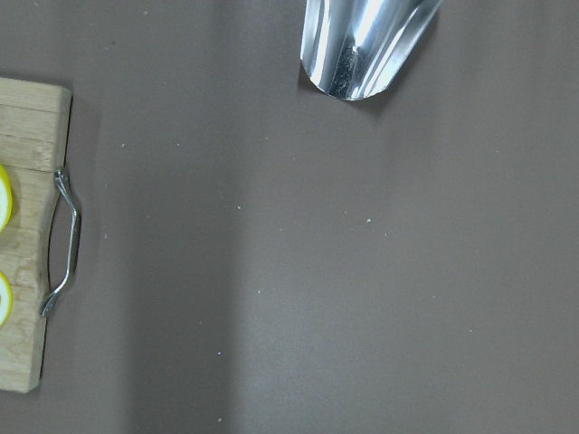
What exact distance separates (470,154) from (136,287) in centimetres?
28.4

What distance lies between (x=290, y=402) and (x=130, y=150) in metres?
0.24

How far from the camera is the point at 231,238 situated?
33.2cm

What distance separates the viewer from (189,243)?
0.33 m

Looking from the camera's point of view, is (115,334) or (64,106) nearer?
(64,106)

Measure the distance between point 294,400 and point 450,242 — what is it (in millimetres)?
178

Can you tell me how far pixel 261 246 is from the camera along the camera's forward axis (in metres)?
0.33

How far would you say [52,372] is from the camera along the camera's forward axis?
341mm

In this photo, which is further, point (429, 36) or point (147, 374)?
point (147, 374)

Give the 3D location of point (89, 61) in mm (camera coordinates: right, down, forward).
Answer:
(-156, -120, 324)

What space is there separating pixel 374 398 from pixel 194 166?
9.28 inches

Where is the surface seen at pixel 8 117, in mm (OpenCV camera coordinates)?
(-210, -73, 311)

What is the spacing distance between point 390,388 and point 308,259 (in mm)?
125

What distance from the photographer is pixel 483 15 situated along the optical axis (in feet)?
1.04

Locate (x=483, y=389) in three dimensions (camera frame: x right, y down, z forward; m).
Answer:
(0.156, 0.140, 0.337)

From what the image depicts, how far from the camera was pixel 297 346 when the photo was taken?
33.7 cm

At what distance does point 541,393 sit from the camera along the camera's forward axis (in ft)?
1.10

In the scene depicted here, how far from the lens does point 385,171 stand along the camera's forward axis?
0.33m

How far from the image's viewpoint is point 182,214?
331 mm

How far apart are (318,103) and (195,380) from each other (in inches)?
9.54
